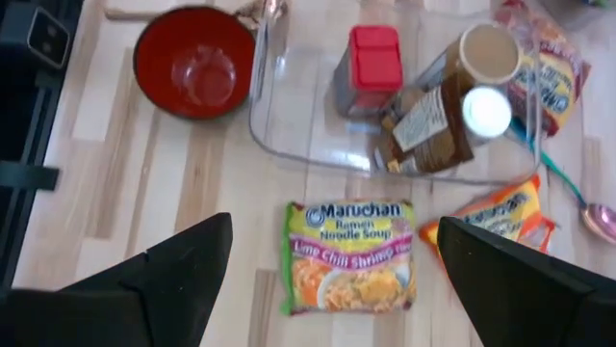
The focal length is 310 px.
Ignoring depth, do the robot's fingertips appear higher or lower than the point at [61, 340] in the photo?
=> The robot's fingertips are higher in the photo.
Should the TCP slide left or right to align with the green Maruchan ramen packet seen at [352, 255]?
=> Confirmed: right.
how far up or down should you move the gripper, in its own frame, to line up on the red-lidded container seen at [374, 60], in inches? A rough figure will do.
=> The gripper should go 2 inches up.
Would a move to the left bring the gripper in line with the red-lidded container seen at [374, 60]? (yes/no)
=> No
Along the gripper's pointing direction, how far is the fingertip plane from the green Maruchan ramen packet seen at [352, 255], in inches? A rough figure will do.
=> Roughly 6 inches ahead of the tips.
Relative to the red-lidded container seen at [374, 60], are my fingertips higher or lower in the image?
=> The fingertips are lower in the image.
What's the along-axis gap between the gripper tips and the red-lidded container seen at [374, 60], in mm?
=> 213 millimeters more.
